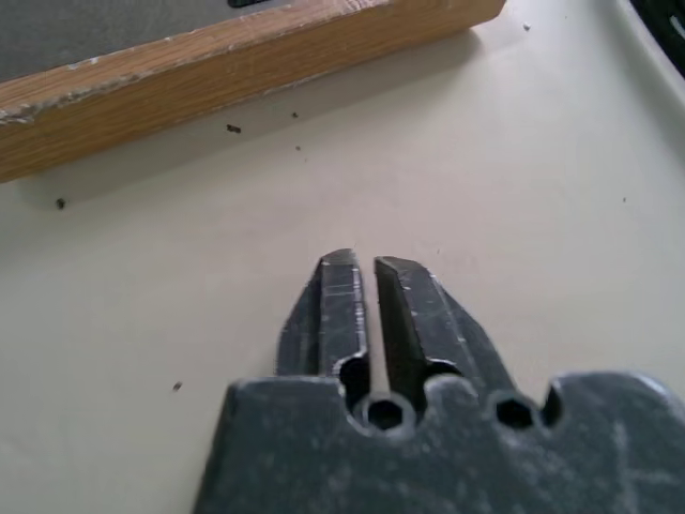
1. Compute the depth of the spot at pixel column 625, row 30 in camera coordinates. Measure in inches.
The depth is 6.8 in.
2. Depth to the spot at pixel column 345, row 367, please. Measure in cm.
About 7.0 cm.
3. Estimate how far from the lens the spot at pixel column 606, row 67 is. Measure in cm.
Close to 17.3 cm.
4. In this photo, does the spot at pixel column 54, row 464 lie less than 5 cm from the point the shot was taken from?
No
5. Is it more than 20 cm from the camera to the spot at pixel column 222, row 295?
No
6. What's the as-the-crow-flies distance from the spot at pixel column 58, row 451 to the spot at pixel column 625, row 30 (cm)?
~24.7 cm
